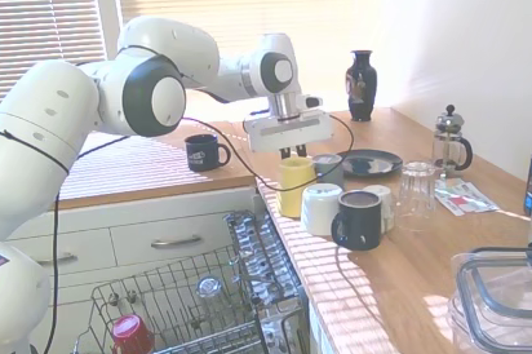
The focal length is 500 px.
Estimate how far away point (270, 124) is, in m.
1.16
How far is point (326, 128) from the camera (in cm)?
117.3
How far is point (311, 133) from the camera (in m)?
1.17
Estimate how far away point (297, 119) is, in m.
1.16
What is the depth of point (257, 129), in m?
1.16
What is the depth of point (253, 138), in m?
1.16
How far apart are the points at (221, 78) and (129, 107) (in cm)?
41.9
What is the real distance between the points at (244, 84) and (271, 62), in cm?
7.2
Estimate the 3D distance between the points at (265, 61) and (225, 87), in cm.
10.8
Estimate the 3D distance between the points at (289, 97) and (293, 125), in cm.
7.3
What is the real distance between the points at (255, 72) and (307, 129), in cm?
21.0
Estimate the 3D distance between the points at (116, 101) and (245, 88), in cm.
40.6
